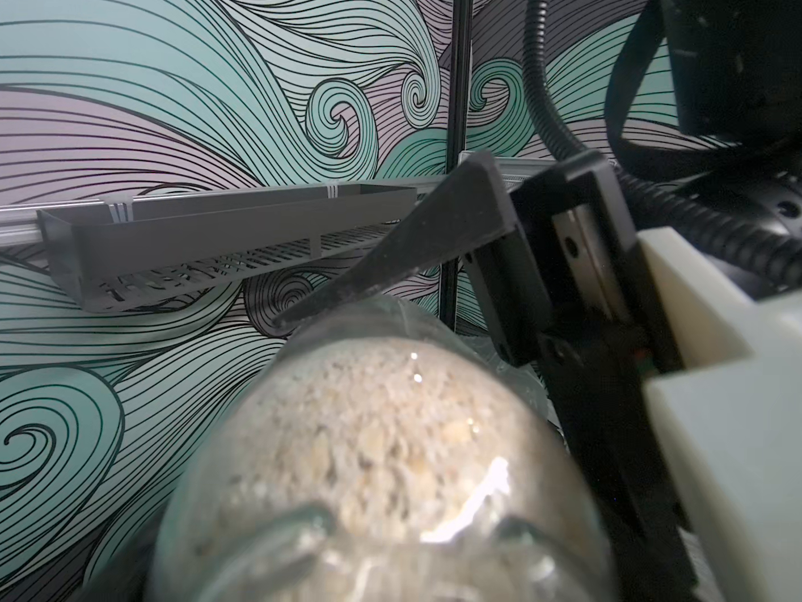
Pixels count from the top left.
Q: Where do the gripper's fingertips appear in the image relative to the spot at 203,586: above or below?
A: above
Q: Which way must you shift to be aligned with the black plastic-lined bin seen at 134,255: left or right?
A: left
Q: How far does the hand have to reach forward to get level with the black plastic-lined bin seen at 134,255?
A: approx. 18.7 centimetres
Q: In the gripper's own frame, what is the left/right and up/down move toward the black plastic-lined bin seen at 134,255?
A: 17.3 centimetres to the left, 2.8 centimetres down
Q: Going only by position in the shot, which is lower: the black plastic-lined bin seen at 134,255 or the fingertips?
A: the fingertips
